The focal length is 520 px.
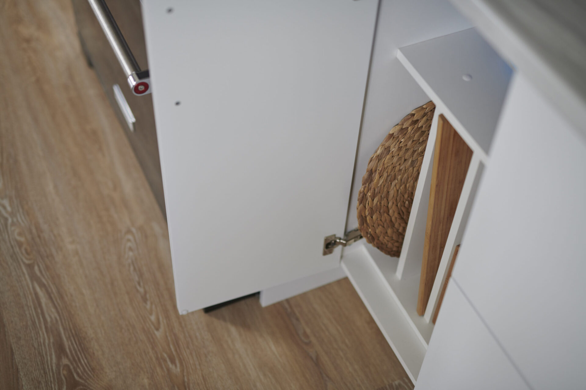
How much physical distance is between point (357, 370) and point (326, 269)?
0.64 feet

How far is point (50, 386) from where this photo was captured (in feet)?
3.05

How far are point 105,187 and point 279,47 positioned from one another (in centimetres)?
79

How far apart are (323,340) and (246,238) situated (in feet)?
1.01

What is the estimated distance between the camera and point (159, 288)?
1086 mm

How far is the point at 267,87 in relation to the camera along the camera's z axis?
0.66 m

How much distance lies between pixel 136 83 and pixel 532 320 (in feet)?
1.76

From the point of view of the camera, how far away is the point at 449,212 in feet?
2.59

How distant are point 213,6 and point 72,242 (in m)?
0.77

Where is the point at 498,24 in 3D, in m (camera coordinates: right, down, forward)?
(0.16, -0.13, 0.40)

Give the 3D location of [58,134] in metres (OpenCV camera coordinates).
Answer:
(-0.61, -0.16, 1.36)

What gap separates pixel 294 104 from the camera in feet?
2.27

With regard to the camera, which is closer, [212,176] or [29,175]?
[212,176]

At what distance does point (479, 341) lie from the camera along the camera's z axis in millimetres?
535

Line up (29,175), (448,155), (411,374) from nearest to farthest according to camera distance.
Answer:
1. (448,155)
2. (411,374)
3. (29,175)

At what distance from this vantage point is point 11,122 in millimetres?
1366

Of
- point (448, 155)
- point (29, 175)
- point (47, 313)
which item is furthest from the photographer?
point (29, 175)

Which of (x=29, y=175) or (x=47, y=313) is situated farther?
(x=29, y=175)

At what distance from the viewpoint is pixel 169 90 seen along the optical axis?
60cm

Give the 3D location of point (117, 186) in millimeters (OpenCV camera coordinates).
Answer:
(-425, -20, 1268)

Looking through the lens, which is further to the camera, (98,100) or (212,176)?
(98,100)

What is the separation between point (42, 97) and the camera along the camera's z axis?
4.72ft

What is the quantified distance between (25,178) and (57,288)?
13.4 inches
